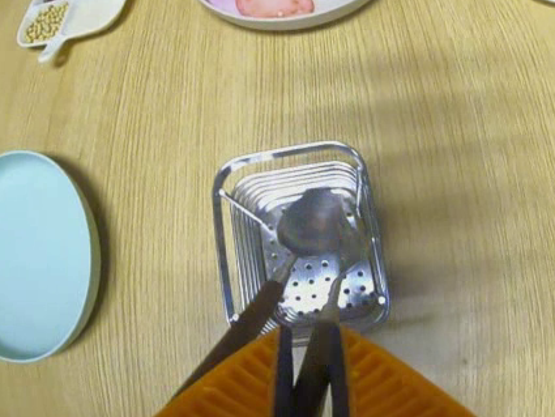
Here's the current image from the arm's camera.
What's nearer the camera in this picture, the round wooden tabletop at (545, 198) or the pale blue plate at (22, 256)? The round wooden tabletop
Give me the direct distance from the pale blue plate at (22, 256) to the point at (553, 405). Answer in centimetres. 45.1 centimetres
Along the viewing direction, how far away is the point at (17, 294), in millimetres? 335 millimetres
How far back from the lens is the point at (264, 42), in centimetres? 34.9 centimetres
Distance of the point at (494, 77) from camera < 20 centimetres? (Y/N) N
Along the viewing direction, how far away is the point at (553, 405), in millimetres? 226 millimetres
